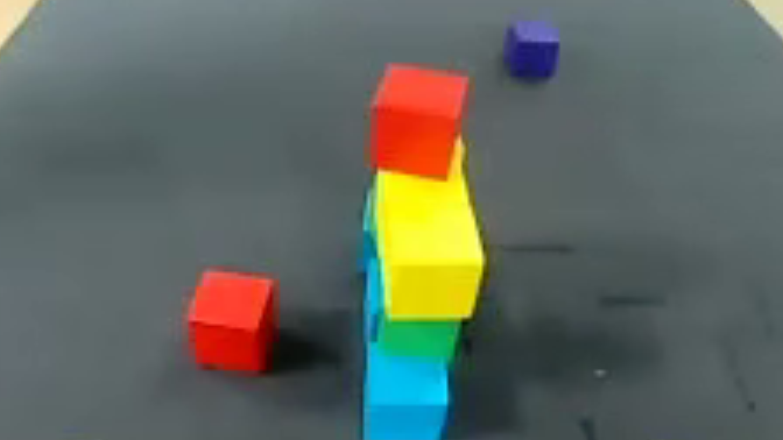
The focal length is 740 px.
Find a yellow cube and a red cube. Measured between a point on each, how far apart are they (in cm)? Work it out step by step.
Yellow cube: at (428, 228), depth ≈ 25.3 cm
Red cube: at (421, 99), depth ≈ 26.2 cm
Offset across the image ≈ 4.6 cm
Depth offset = 26.2 − 25.3 = 0.9 cm
Distance = √(offset across the image² + depth offset²) = √(4.6² + 0.9²) = 4.7 cm
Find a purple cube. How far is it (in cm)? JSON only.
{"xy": [529, 54], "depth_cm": 50.9}
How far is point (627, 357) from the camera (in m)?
0.329
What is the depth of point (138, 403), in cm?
28.9
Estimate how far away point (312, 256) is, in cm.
36.5
